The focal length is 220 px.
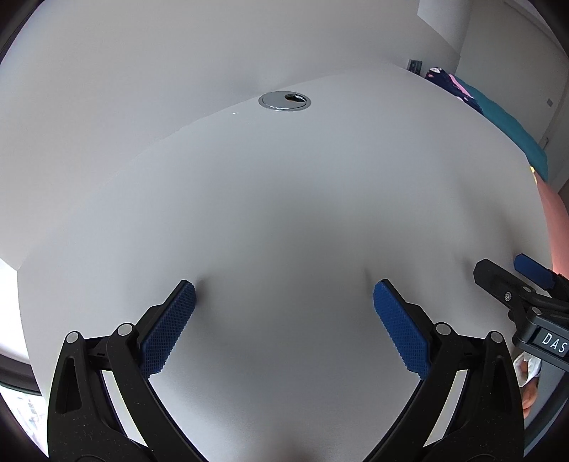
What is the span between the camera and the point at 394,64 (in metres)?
0.448

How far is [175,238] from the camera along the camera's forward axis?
139 mm

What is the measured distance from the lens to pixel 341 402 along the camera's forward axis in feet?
0.284

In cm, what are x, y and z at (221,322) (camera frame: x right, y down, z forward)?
(-3.6, 5.3, 11.1)

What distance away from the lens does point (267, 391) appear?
0.297 feet

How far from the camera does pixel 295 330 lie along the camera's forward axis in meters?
0.110

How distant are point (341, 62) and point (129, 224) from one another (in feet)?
1.374

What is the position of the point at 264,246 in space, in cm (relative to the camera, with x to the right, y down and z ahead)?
(-1.4, 1.2, 13.9)

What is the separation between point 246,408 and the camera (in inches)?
3.30

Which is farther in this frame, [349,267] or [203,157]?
[203,157]

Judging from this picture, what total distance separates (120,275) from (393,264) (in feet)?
0.621

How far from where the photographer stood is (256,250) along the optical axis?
0.137m

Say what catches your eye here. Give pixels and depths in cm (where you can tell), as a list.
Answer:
- chrome cable grommet (285, 101)
- bare white desk (285, 199): 16.0 cm

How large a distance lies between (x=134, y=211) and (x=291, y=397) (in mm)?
175

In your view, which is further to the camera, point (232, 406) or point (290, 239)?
point (290, 239)

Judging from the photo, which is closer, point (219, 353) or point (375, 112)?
point (219, 353)

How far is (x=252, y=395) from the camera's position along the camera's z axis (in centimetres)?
8.9

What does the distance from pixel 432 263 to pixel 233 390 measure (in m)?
0.154
